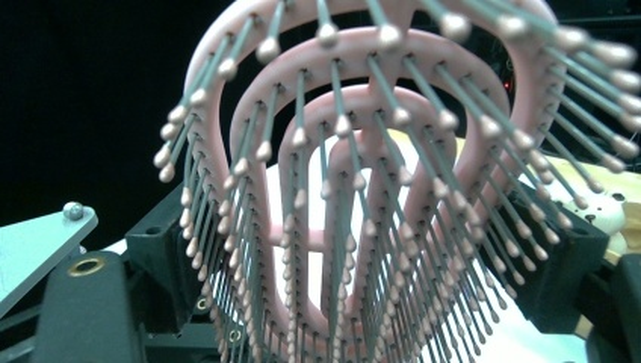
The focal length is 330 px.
Query: Which is closer to the camera if you compare the spot at pixel x=188, y=335 and the spot at pixel x=535, y=348?
Result: The spot at pixel x=188, y=335 sits closer.
Query: Which is farther out, the spot at pixel x=597, y=18 or the spot at pixel x=501, y=339?
Result: The spot at pixel x=597, y=18 is farther.
Query: i need the depth for the spot at pixel x=613, y=183
Give it in cm.
Result: That's 37.5 centimetres.
Query: What's the depth to the spot at pixel x=581, y=345 (cm)?
Result: 21.9 centimetres.
Query: Find the depth of the spot at pixel x=637, y=194. Give it in cm.
Result: Somewhere near 35.4 centimetres.
